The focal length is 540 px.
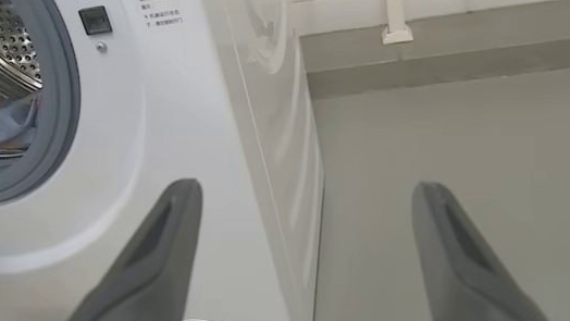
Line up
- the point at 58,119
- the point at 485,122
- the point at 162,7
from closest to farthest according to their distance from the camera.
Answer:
the point at 162,7 → the point at 58,119 → the point at 485,122

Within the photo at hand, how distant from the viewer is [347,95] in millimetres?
1147

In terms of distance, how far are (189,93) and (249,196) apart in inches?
4.16

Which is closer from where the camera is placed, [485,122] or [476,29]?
[485,122]

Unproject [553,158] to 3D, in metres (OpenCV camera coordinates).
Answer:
(0.430, -0.003, 0.852)

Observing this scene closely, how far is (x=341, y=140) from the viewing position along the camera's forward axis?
1.008 metres

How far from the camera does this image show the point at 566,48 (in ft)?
3.435

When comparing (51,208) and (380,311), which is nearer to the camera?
(51,208)

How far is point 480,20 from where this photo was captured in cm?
116.7

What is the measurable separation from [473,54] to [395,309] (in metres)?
0.621

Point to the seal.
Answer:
(61, 46)

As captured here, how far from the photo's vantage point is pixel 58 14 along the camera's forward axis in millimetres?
397

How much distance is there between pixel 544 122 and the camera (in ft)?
3.102

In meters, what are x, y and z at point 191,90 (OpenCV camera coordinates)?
(-0.073, -0.053, 0.404)

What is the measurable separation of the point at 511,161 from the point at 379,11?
0.480 metres

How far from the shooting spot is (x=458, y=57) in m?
1.076

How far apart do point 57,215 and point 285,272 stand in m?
0.229

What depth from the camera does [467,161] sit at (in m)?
0.892
